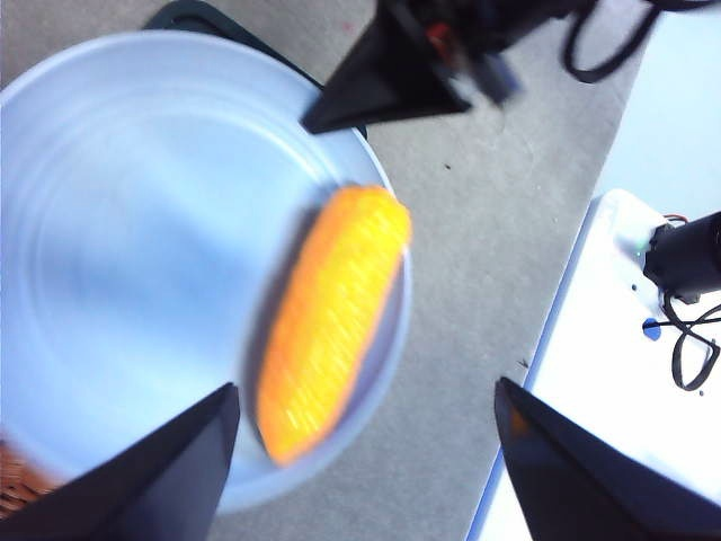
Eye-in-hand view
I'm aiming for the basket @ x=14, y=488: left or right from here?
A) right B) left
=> B
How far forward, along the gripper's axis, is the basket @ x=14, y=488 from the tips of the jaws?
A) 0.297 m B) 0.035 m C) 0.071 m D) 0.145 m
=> C
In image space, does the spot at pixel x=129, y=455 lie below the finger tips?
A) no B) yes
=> B
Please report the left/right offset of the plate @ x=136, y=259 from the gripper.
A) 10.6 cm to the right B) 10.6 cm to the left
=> B
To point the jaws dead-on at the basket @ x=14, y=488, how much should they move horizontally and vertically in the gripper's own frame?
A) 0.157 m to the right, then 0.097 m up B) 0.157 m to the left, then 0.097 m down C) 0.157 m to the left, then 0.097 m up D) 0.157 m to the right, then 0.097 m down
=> B
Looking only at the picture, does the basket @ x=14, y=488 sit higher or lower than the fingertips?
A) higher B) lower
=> B
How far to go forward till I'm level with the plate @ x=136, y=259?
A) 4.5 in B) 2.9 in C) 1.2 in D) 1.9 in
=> A
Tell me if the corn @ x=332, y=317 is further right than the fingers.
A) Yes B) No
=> B
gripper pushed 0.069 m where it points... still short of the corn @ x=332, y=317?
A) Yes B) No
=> A
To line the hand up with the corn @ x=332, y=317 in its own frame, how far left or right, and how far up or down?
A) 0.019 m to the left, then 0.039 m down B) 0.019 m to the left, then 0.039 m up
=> A
